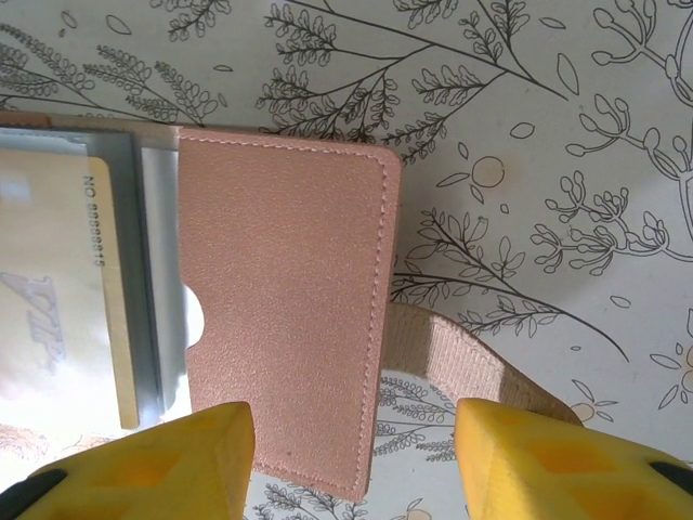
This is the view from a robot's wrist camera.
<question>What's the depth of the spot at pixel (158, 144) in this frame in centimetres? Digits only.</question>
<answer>11.3</answer>
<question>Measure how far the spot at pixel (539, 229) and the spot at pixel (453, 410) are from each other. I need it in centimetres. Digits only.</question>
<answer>6.8</answer>
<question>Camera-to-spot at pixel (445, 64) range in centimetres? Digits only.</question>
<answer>11.0</answer>
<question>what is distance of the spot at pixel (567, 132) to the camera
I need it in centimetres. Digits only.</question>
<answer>11.4</answer>
